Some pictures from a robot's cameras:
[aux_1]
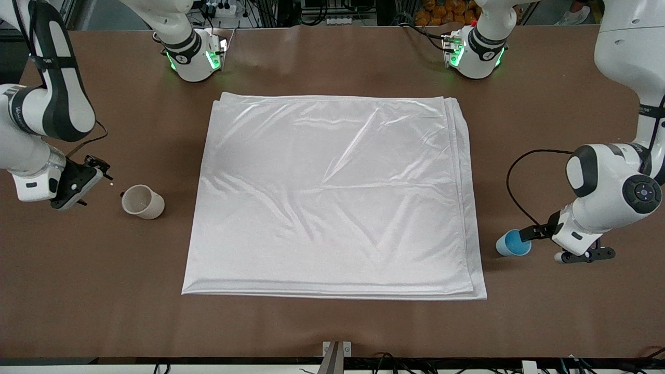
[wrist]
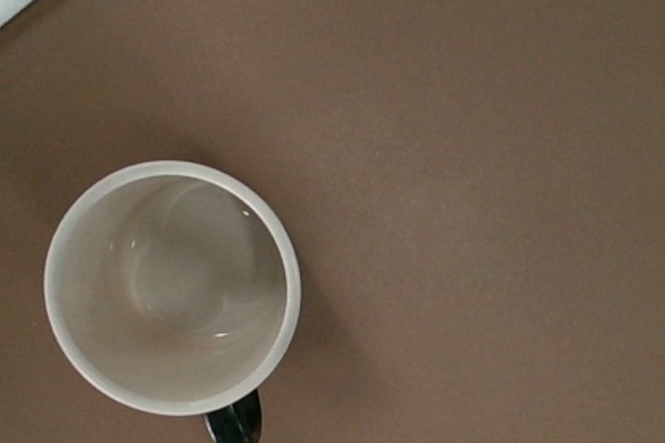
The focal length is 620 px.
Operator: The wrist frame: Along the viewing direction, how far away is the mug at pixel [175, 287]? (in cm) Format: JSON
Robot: {"estimate_cm": 31.4}
